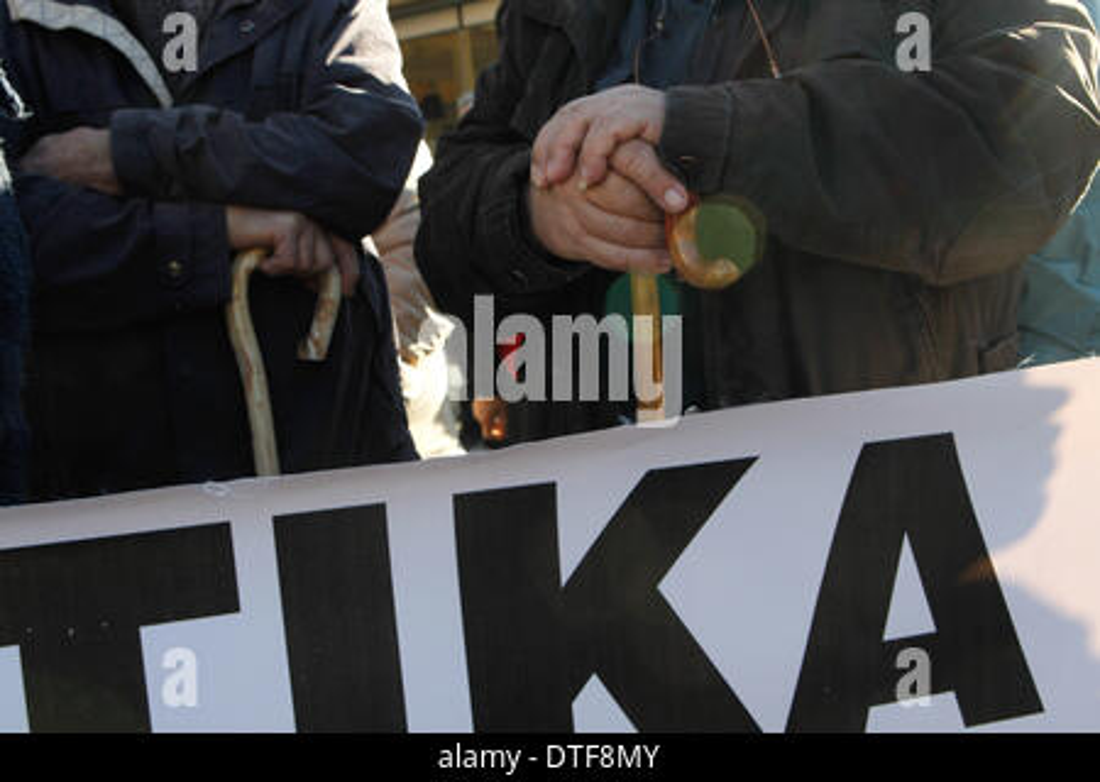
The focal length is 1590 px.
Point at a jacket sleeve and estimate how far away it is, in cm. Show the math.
Pixel: (118, 257)
Opposite edges: (30, 245), (228, 270)
Size in pixels = √((228 − 30)² + (270 − 245)²) = 200 px
Physical size ≈ 17.8 cm
Distance = focal length × physical size / size in pixels = 1590 × 17.8 / 200 = 141.5 cm
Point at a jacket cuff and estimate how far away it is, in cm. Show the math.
Pixel: (521, 235)
Opposite edges: (499, 169), (536, 292)
Size in pixels = √((536 − 499)² + (292 − 169)²) = 128 px
Physical size ≈ 10.4 cm
Distance = focal length × physical size / size in pixels = 1590 × 10.4 / 128 = 129.2 cm
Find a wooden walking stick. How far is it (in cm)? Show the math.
Pixel: (257, 360)
Opposite edges: (257, 475), (265, 252)
Size in pixels = √((265 − 257)² + (475 − 252)²) = 223 px
Physical size ≈ 20.0 cm
Distance = focal length × physical size / size in pixels = 1590 × 20.0 / 223 = 142.6 cm
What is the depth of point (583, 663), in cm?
117.3
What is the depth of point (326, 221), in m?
1.490
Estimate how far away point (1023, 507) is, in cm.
119.6
